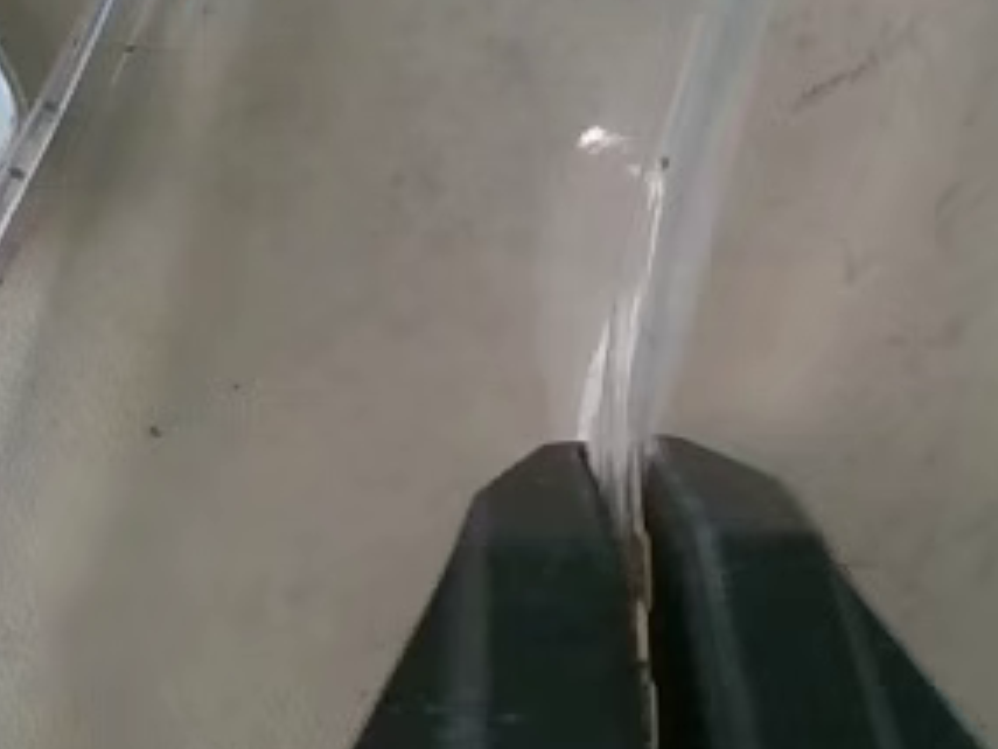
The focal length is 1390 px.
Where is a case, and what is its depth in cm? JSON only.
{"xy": [341, 229], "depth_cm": 11.3}
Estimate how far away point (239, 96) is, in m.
0.118
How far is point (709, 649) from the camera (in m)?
0.078
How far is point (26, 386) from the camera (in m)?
0.109
